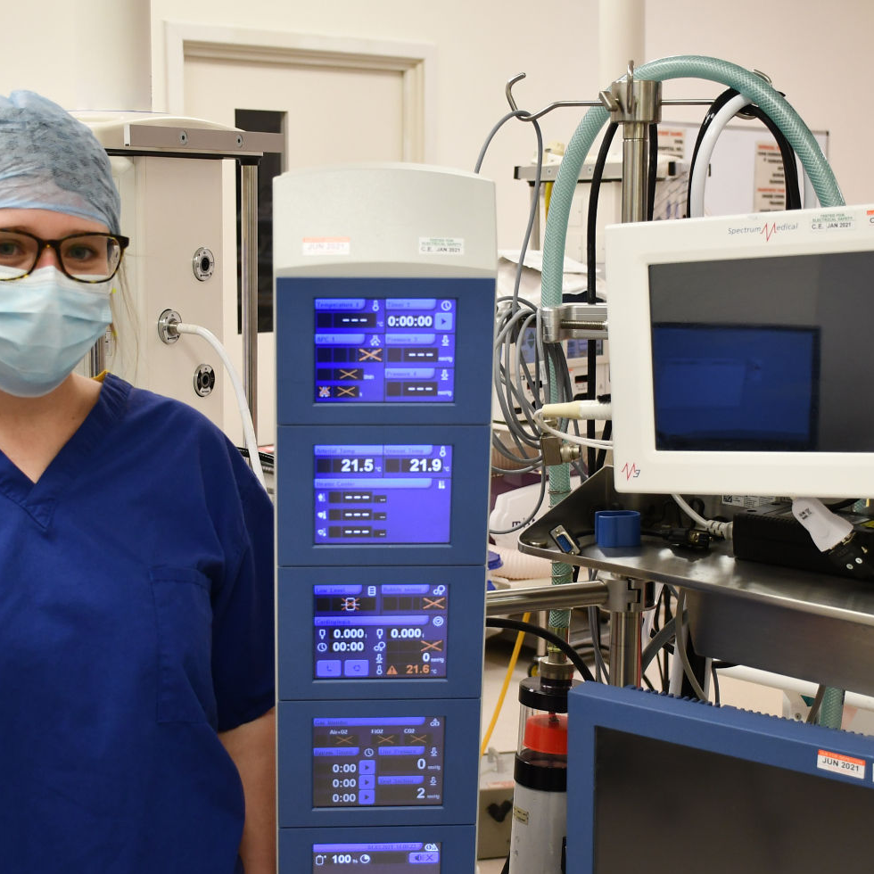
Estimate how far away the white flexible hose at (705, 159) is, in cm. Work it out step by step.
Endpoints: (740, 93), (689, 216)
Actual size: about 19.3 cm
Apparent size = sqrt((740 - 689)^2 + (216 - 93)^2) = 133 px
Focal length: about 1090 px
Distance from the camera = focal length * actual size / apparent size = 1090 * 19.3 / 133 = 158.2 cm
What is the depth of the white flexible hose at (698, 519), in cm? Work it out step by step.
Endpoints: (671, 496), (733, 529)
Actual size: about 10.1 cm
Apparent size = sqrt((733 - 671)^2 + (529 - 496)^2) = 70 px
Distance from the camera = focal length * actual size / apparent size = 1090 * 10.1 / 70 = 157.3 cm
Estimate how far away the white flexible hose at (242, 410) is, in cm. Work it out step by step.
Endpoints: (171, 323), (266, 489)
Actual size: about 28.9 cm
Apparent size = sqrt((266 - 171)^2 + (489 - 323)^2) = 191 px
Distance from the camera = focal length * actual size / apparent size = 1090 * 28.9 / 191 = 164.9 cm
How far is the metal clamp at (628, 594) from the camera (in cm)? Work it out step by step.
Endpoints: (604, 604), (653, 604)
Actual size: about 7.4 cm
Apparent size = 653 - 604 = 49 px
Distance from the camera = focal length * actual size / apparent size = 1090 * 7.4 / 49 = 164.6 cm
